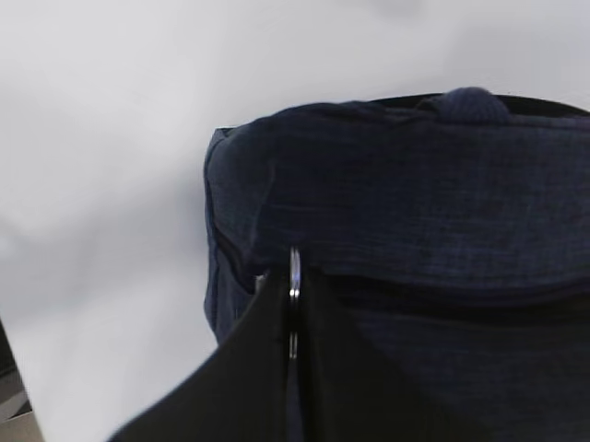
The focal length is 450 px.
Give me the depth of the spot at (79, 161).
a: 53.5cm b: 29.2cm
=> b
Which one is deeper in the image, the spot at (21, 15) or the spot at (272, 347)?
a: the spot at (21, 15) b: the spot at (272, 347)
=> a
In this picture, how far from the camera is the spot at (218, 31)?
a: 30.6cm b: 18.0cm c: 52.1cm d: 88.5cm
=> a
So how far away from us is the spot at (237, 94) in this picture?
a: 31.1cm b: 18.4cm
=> a
